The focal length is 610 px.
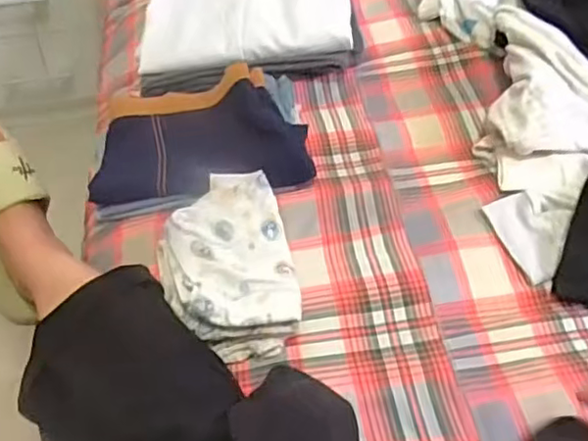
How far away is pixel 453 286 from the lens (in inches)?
22.10

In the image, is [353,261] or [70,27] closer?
[353,261]

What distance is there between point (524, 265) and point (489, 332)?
0.262 feet

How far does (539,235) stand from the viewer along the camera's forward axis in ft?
1.921

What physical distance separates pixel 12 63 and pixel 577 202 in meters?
1.123

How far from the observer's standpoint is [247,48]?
0.731 metres

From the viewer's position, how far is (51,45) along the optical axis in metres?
1.253

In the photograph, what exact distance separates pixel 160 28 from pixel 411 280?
458 millimetres

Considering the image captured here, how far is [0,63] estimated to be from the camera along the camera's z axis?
1.247 meters

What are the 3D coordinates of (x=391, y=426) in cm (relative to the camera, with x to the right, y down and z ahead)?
(7.7, 16.3, 48.9)

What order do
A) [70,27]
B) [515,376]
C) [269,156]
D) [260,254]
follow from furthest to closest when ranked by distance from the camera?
[70,27]
[269,156]
[260,254]
[515,376]

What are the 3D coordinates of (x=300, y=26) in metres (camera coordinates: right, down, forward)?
(0.007, -0.231, 0.732)

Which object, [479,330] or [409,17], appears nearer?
[479,330]

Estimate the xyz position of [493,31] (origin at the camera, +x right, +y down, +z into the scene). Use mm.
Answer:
(244, -232, 770)

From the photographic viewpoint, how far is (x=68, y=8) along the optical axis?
123.5 centimetres

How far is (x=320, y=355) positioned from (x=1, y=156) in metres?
0.403

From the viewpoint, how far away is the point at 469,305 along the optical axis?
553mm

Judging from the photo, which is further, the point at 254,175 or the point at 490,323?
the point at 254,175

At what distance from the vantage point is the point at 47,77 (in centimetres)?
128.4

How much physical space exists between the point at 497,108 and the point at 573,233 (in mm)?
158

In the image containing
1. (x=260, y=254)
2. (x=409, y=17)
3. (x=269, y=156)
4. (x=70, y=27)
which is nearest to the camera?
(x=260, y=254)

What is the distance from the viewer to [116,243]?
0.625 meters

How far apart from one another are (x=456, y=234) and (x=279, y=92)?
0.252 m
